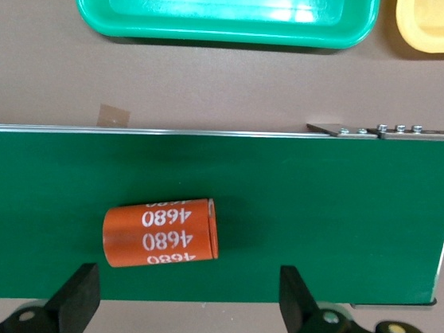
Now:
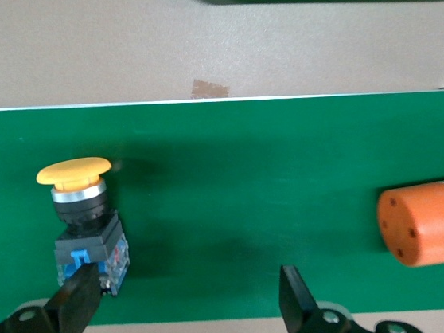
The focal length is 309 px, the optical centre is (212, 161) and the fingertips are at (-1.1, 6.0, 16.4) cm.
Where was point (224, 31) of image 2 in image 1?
[125, 66]
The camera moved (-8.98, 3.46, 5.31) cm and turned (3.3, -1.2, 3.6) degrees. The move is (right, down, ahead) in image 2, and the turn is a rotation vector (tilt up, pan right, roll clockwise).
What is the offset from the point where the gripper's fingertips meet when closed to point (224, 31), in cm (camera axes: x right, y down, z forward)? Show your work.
Match in image 1: (125, 66)
Lens distortion: small
Corrected for the turn = (125, 66) rotated by (-3.3, 1.2, -3.6) degrees = (128, 91)
Parallax in x = 128 − 224 = -96 px
Pixels from centre = 128 − 212 = -84 px
Depth = (focal length × move right − pixels from centre × move ahead) ÷ parallax = (309 × (-8.98) − (-84) × 5.31) ÷ (-96) = (-2774.82 − (-446.04)) ÷ (-96) = -2328.78 ÷ (-96) = 24.3 cm
Right of the camera = (x − centre x) × depth ÷ focal length = (224 − 212) × 24.3 ÷ 309 = 0.9 cm
Down from the camera = (y − centre y) × depth ÷ focal length = (31 − 161) × 24.3 ÷ 309 = -10.2 cm
Offset = (right, down, depth) − fingertips = (0.9, -10.2, 24.3) − (-1.1, 6.0, 16.4) = (2.0, -16.2, 7.9) cm
Between the fingers? no
